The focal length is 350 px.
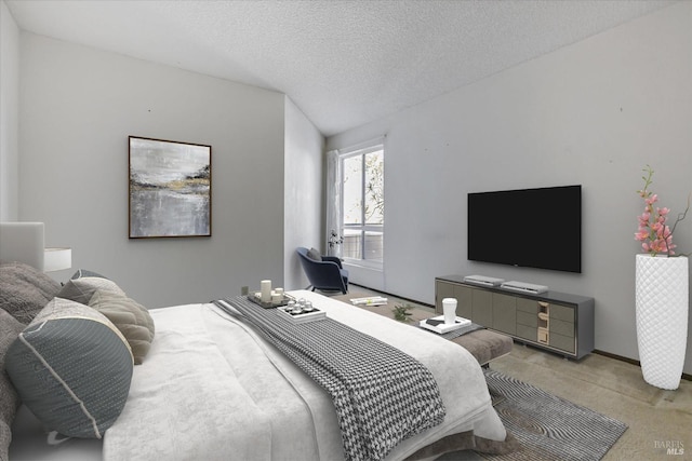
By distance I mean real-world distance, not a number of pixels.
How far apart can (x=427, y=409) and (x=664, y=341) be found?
2.16 m

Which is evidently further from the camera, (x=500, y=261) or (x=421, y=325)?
(x=500, y=261)

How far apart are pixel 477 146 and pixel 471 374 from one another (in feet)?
10.1

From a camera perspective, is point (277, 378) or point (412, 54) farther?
point (412, 54)

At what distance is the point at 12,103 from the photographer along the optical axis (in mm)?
2984

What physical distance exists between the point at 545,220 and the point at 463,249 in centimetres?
102

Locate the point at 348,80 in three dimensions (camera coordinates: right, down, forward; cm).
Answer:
(3, -184, 427)

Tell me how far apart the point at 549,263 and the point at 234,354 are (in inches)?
121

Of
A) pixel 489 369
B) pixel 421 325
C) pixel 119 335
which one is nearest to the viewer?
pixel 119 335

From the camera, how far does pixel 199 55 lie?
12.1 ft

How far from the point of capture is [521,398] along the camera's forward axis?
89.4 inches

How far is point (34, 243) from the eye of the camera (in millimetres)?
2066

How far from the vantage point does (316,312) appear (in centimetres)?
201

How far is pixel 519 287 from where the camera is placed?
3.36 meters

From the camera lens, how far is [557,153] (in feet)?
11.0

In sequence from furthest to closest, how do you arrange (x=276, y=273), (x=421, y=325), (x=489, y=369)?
(x=276, y=273)
(x=489, y=369)
(x=421, y=325)

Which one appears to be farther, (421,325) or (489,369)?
(489,369)

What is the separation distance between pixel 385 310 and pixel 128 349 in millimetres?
1765

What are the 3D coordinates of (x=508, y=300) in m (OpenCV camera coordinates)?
(1.55, 0.67, 3.32)

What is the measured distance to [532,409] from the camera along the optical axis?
214cm

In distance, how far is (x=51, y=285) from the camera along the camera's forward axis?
5.39 ft

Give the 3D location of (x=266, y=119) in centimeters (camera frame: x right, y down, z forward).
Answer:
(-102, -143, 448)

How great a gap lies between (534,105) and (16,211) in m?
4.99
